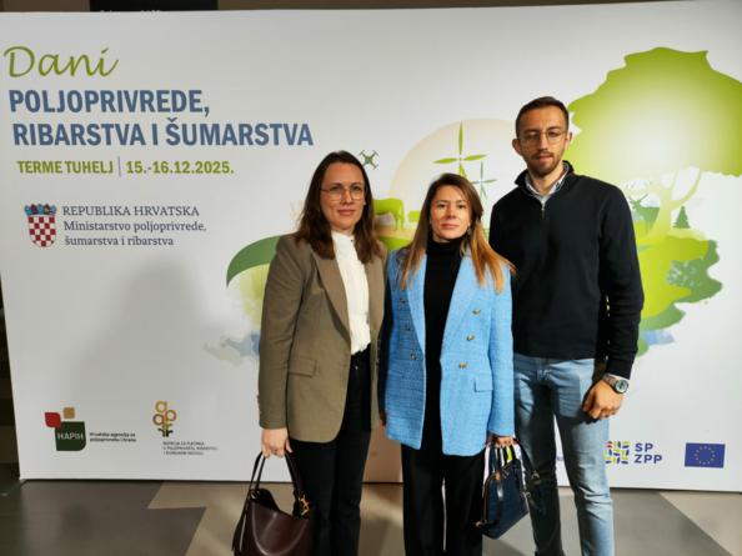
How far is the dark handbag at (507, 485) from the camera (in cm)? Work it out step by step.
Endpoints: (511, 445), (498, 539)
True span ≈ 33.1 cm
Apparent span = √((511 − 498)² + (539 − 445)²) = 95 px
Focal length ≈ 510 px
Depth = focal length × true span ÷ apparent span = 510 × 33.1 ÷ 95 = 177.7 cm
